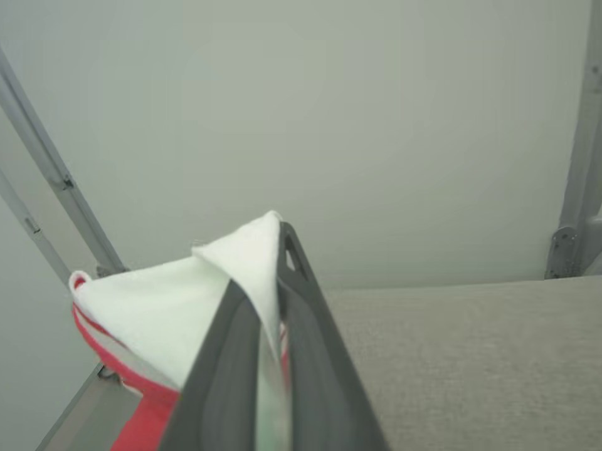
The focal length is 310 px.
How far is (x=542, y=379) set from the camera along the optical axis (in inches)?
9.44

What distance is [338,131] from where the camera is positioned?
0.528 m

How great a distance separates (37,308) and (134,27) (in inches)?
23.02

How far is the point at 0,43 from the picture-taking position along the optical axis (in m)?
0.492

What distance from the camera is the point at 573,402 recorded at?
0.727ft

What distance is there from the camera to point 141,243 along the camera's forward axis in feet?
2.386

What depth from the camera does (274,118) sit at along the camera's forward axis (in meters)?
0.528

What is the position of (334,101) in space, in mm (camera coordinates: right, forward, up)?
(55, 502, 204)

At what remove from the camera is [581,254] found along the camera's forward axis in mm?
602

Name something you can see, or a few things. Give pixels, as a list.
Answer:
- garment [163, 301]

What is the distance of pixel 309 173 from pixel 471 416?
0.432 meters

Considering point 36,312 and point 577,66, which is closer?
point 577,66

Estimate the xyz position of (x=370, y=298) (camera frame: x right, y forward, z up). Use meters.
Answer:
(0.075, 0.351, -0.080)

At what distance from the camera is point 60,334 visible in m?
0.618

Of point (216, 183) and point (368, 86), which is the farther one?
point (216, 183)

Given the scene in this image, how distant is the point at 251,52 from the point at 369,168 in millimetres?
278

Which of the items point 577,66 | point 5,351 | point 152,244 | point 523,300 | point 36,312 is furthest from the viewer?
point 152,244

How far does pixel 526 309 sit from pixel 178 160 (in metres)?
0.578
